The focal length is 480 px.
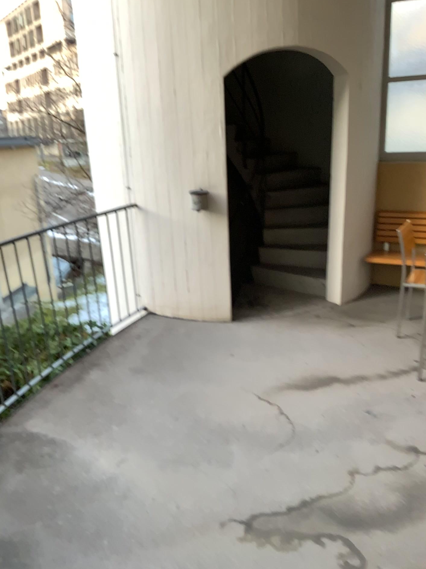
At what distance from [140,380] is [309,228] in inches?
92.2

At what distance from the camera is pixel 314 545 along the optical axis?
1934 millimetres

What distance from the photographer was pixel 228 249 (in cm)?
412

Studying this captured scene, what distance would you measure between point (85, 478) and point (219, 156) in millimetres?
2546

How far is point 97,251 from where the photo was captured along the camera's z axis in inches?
151

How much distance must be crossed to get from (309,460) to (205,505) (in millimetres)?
589

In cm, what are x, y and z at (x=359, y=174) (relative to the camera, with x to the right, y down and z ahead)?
(136, -102, 450)

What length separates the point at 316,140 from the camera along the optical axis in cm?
438

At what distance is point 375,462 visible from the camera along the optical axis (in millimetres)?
2391

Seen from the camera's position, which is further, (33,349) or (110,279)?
(110,279)

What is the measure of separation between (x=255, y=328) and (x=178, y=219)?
44.3 inches

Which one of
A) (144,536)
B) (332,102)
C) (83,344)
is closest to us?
(144,536)

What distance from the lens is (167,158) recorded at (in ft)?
13.0

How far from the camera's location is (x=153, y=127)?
12.9ft

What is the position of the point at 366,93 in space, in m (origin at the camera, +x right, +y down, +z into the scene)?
(1.37, -1.71, 4.33)

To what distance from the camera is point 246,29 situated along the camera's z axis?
11.8ft

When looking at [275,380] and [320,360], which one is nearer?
[275,380]

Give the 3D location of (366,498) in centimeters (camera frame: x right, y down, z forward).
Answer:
(68, 95, 216)

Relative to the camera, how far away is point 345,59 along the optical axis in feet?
13.1

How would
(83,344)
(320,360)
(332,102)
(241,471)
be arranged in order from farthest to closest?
(332,102), (83,344), (320,360), (241,471)

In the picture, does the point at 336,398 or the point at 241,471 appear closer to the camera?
the point at 241,471

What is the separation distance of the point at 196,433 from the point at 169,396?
1.42ft

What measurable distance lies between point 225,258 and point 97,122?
1714 millimetres
